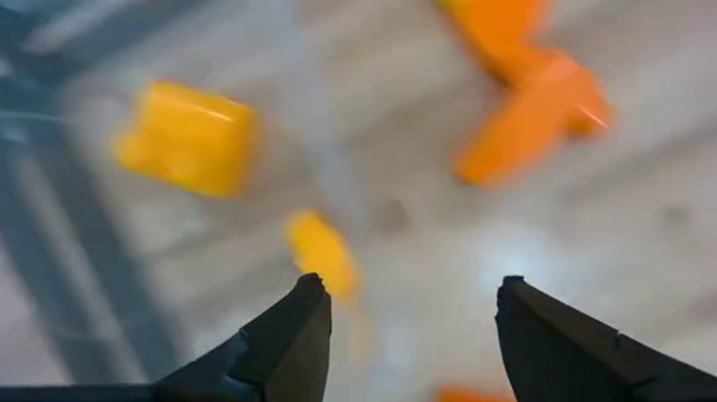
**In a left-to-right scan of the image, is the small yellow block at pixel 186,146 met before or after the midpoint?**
before

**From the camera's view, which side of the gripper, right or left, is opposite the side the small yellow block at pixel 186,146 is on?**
right

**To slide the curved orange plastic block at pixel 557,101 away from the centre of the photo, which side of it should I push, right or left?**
left

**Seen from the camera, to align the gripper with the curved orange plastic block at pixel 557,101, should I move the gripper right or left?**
right

